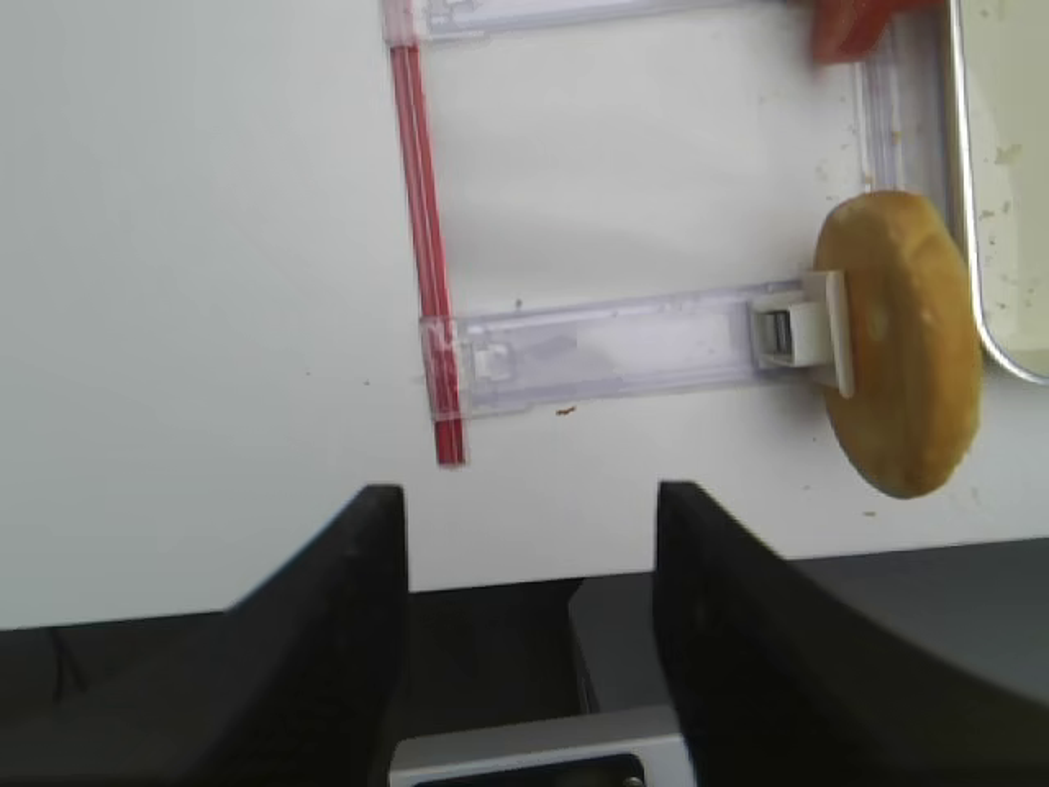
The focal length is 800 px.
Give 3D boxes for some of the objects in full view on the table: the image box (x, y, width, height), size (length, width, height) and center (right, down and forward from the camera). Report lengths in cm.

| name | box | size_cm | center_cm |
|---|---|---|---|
| orange oval object | [815, 192, 167, 306] | [8.4, 1.6, 9.7] | [10.5, -1.6, 24.5] |

